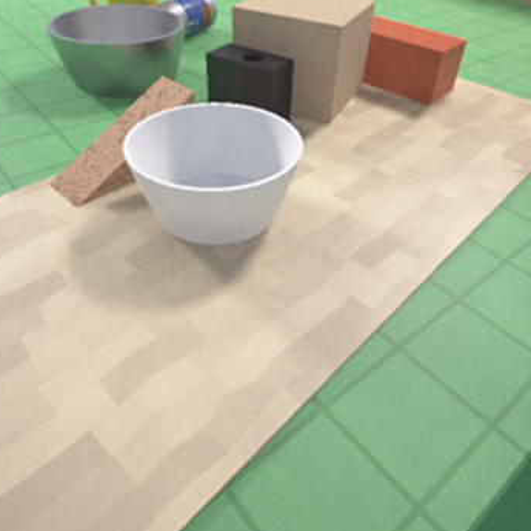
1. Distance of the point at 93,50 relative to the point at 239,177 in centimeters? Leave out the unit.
20
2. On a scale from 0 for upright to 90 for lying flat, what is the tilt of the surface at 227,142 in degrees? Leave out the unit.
17
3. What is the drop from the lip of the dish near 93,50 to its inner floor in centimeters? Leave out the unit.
5
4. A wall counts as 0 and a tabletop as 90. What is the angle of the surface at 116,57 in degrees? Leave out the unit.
10
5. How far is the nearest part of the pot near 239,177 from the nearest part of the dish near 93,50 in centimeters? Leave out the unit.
14
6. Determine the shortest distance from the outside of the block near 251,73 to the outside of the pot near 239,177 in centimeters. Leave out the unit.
6
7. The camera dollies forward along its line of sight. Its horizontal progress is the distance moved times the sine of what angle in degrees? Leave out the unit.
46
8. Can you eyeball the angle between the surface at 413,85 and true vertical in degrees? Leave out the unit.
0
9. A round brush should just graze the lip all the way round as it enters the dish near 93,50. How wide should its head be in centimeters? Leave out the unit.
13
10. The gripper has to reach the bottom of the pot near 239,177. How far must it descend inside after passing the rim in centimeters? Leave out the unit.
5
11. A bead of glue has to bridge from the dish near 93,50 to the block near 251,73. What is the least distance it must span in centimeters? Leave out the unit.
6
